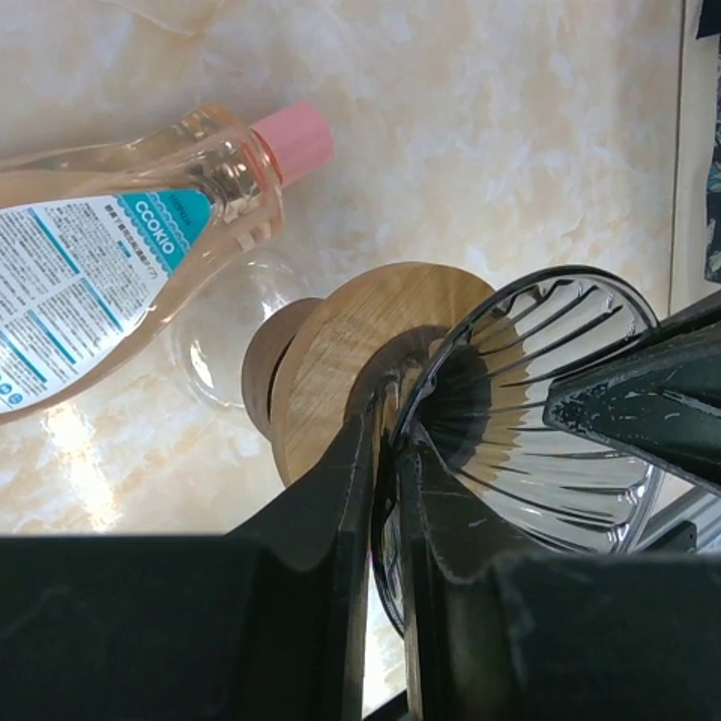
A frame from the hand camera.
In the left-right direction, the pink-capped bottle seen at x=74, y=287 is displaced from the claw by 11.6cm to the left.
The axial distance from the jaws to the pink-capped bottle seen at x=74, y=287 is 7.8cm.
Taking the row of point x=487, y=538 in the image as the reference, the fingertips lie above it.
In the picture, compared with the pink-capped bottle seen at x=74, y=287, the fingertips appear lower.
